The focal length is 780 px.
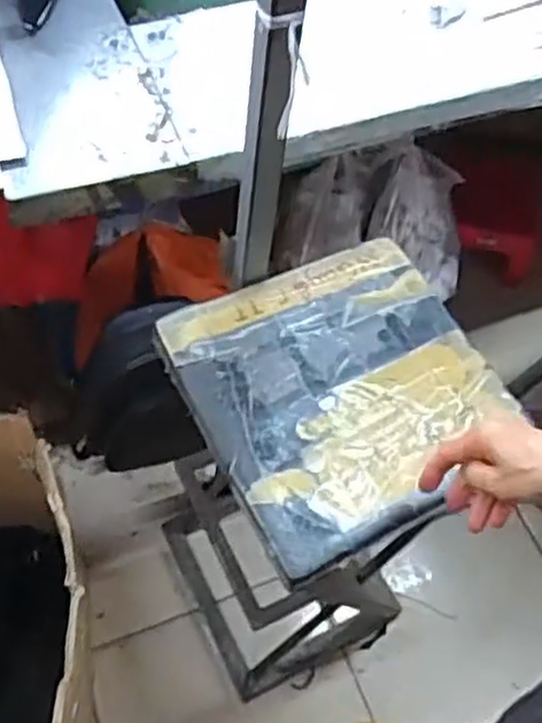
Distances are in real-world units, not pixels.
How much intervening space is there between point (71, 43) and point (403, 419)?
0.586 metres

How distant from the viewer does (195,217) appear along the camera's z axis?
1.134 m

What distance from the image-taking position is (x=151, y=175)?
833mm

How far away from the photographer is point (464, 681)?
137.1cm

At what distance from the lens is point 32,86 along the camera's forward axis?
2.774 feet

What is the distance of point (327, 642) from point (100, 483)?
0.465 metres

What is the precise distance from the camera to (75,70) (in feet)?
2.884

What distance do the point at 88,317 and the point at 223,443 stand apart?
1.399 feet

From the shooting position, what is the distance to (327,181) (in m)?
1.274

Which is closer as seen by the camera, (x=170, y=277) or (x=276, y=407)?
(x=276, y=407)

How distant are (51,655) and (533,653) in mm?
799

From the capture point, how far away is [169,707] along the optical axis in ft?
4.216

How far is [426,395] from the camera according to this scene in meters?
0.824

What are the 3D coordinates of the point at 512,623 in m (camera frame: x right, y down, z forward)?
(0.397, 0.428, 1.392)

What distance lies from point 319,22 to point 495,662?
106.1 cm

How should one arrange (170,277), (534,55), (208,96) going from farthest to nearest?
(170,277)
(534,55)
(208,96)

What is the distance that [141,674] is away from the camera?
1.295 m

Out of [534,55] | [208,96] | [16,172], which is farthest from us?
[534,55]

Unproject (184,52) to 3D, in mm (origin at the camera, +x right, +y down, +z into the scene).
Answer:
(-103, -370, 891)

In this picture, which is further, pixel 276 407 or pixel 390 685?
pixel 390 685

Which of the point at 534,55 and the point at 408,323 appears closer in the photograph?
the point at 408,323

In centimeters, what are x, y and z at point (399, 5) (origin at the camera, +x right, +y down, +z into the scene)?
(16.6, -46.0, 97.7)

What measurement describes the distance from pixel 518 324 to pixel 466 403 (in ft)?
3.149
